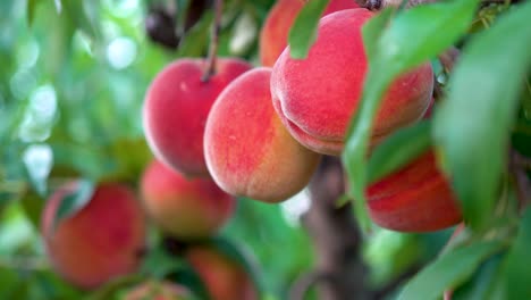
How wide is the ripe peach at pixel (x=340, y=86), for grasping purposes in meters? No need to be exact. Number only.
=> 0.07
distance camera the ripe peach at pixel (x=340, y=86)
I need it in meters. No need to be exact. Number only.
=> 0.60
